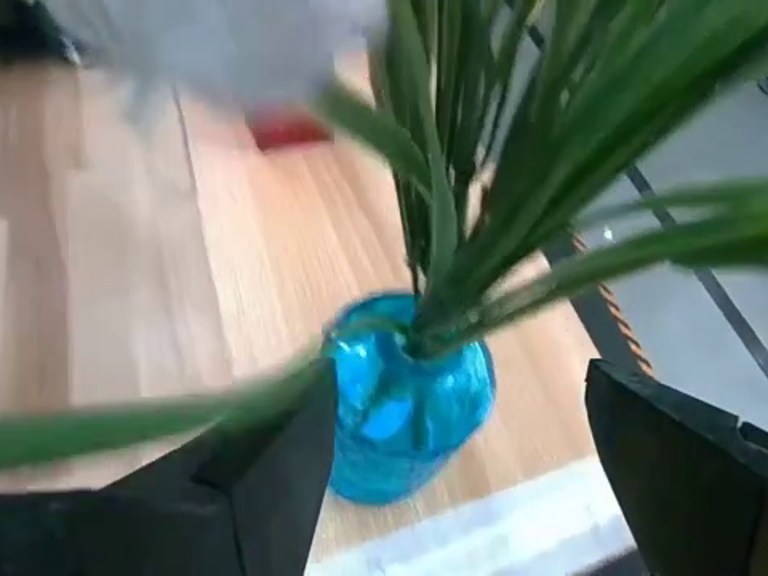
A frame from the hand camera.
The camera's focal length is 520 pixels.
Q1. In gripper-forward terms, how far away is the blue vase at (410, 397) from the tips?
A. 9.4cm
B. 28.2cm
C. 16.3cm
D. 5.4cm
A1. D

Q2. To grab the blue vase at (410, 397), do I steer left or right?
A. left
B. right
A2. A

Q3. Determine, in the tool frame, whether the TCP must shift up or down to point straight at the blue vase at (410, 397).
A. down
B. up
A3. A

